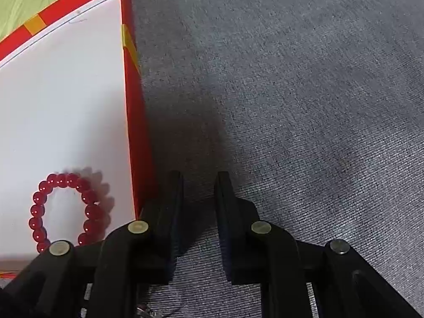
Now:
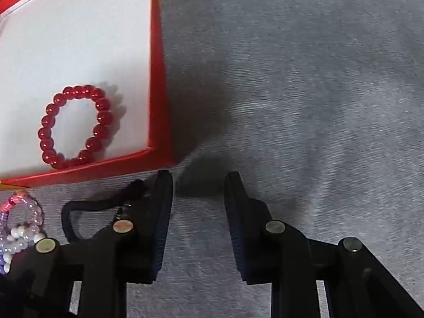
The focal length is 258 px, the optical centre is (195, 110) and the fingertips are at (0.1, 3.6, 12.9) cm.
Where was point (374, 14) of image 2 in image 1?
[376, 51]
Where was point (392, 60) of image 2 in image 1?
[401, 105]
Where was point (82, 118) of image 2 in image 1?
[70, 209]
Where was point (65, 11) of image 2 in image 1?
[42, 78]
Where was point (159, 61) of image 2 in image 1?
[142, 143]
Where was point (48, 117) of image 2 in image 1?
[37, 207]
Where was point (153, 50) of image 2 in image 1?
[132, 130]
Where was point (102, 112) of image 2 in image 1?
[90, 205]
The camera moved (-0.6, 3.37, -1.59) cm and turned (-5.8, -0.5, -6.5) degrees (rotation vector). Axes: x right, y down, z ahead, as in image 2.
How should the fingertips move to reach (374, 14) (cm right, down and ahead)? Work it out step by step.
Match in image 1: (376, 51)
Lens distortion: too large to triangulate
Depth by eye ≈ 15.6 cm
Right of the camera ≈ 14.0 cm
Down from the camera ≈ -7.5 cm
From the fingertips = (right, down, depth) - fingertips = (14.0, -7.5, 15.6) - (0.1, 3.6, 12.9) = (13.9, -11.1, 2.7) cm
Would the fingertips close on that exact spot? no
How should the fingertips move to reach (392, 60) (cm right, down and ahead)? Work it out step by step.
Match in image 1: (401, 105)
Lens distortion: too large to triangulate
Depth by eye ≈ 13.6 cm
Right of the camera ≈ 13.5 cm
Down from the camera ≈ -3.5 cm
From the fingertips = (right, down, depth) - fingertips = (13.5, -3.5, 13.6) - (0.1, 3.6, 12.9) = (13.4, -7.1, 0.7) cm
Would the fingertips close on that exact spot? no
